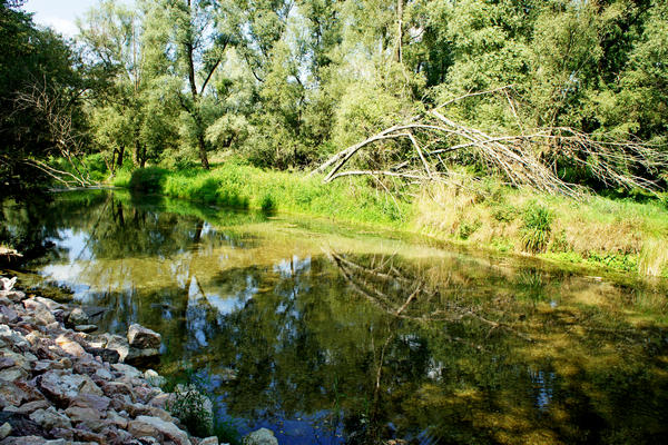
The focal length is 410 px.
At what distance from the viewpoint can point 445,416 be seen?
416 cm

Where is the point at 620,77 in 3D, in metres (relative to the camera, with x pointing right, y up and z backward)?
(15.06, 7.63, -21.69)

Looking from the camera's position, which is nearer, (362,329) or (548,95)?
(362,329)

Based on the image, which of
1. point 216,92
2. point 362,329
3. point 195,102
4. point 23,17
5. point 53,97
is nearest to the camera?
point 362,329

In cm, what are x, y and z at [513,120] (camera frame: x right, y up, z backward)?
(722, 409, -1658)

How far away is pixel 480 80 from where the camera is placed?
2191 centimetres

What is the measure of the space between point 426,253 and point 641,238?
17.7 ft

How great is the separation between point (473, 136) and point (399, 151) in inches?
175

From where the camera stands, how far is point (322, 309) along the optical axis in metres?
7.16

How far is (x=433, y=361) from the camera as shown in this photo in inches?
213

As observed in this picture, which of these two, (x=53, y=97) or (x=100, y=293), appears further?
(x=53, y=97)

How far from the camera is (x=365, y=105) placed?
1717 cm

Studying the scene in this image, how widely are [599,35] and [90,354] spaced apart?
85.1ft

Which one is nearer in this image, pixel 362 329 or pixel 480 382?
pixel 480 382

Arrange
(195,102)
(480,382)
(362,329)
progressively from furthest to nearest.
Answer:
(195,102)
(362,329)
(480,382)

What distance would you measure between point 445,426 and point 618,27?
1047 inches

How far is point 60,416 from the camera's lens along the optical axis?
2.80 meters

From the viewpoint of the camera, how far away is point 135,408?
11.1 ft

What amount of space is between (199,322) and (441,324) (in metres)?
3.84

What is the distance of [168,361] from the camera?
5020mm

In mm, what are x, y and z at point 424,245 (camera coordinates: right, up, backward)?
(2866, -721, -13039)

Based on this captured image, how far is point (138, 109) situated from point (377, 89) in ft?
63.5

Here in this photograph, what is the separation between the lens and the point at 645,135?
71.3 feet
